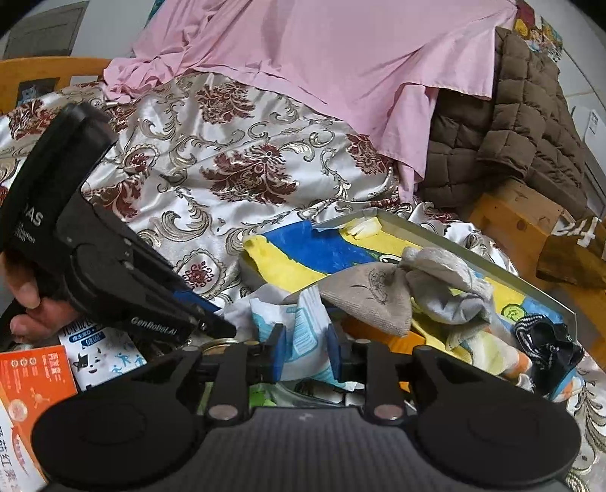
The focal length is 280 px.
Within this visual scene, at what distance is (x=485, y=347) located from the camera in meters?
0.16

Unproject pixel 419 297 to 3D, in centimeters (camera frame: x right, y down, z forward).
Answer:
(8.6, 2.6, 20.3)

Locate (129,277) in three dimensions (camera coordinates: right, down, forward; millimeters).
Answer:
(-101, 8, 137)

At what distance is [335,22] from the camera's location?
70.4 cm

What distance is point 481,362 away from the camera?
158 millimetres

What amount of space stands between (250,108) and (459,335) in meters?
0.61

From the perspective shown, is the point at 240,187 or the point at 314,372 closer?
the point at 314,372

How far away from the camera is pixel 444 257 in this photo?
7.39 inches

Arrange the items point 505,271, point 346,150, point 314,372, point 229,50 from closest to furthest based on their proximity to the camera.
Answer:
point 314,372 → point 505,271 → point 346,150 → point 229,50

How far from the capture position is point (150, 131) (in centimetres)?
41.1

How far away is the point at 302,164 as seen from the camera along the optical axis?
20.37 inches

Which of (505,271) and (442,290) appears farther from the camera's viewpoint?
(505,271)

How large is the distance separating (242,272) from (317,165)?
32.6 cm

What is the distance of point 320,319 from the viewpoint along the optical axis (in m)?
0.14

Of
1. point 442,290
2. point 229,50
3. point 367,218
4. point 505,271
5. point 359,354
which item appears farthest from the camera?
point 229,50

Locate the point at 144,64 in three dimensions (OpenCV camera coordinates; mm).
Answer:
(-488, -598, 580)

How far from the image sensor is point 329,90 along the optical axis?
80.4 centimetres

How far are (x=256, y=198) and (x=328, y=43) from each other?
2.322 feet

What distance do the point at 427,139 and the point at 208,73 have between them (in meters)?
0.60

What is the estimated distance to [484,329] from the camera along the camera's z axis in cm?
17.8

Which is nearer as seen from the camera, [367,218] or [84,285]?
[84,285]

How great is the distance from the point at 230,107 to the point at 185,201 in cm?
31.3
